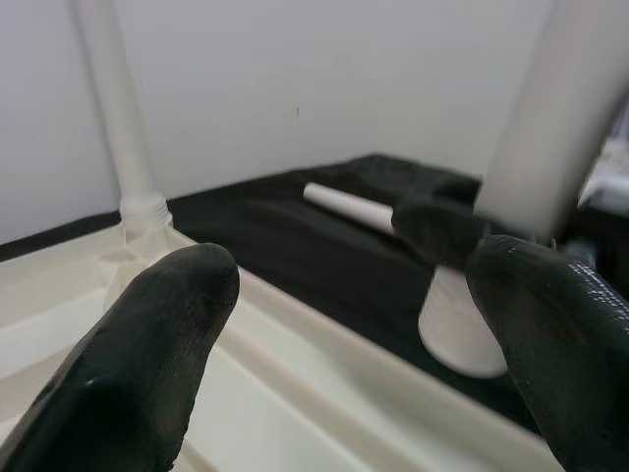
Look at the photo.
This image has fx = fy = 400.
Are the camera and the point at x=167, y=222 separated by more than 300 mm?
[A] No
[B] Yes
[B] Yes
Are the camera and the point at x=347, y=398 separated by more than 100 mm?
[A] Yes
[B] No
[A] Yes
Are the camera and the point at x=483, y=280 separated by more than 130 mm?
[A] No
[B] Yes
[A] No
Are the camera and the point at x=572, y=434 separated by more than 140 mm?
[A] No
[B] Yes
[A] No
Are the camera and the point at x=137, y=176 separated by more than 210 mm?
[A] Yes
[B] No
[A] Yes
